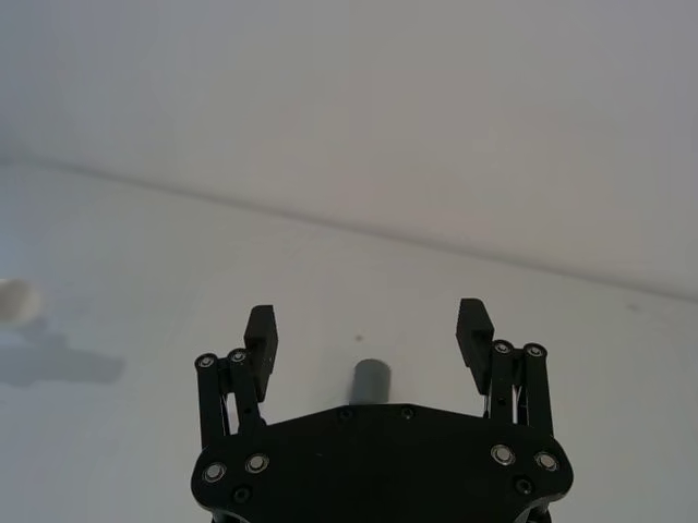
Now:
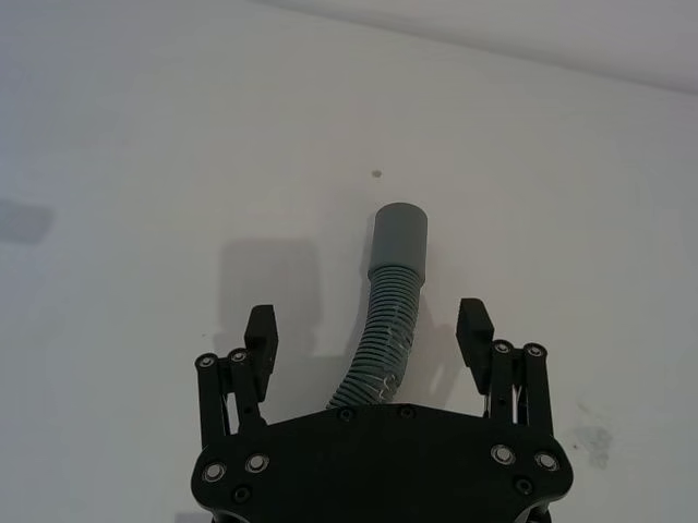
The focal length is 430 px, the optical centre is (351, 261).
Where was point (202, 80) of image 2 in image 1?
[238, 270]
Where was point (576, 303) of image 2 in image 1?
hidden
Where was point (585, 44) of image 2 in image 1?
[505, 249]
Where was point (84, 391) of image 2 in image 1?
[136, 493]
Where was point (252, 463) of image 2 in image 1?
on the gripper
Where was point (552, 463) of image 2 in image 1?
on the gripper
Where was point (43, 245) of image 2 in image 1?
[118, 384]
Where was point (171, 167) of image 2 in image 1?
[213, 330]
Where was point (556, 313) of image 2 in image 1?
hidden
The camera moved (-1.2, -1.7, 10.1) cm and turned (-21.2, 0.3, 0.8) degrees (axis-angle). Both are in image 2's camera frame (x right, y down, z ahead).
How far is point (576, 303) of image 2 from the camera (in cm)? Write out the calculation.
Same point in image 1: hidden, so can't triangulate
Estimated depth ≈ 22.6 cm
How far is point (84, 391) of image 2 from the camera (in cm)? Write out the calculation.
Same point in image 1: (136, 493)
Lens distortion: small
Without the rotation = (136, 493) rotated by (21.2, -0.3, -0.8) degrees = (160, 318)
Shift in x = 160 - 84 = 76 px
Pixels from centre = 160 - 351 = -191 px
Depth = (focal length · move right - pixels from centre · move ahead) / shift = (430 · (-1.2) - (-191) · 10.1) / 76 = (-516 - (-1929.1)) / 76 = 1413.1 / 76 = 18.6 cm
